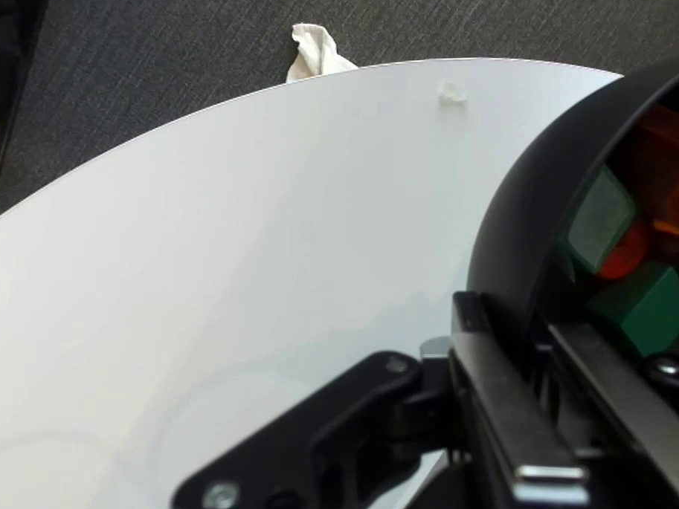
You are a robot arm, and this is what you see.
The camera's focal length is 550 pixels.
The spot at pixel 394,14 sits 103.1 cm from the camera.
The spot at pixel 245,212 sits 32.2 cm from the camera.
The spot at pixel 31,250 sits 31.6 cm from the camera.
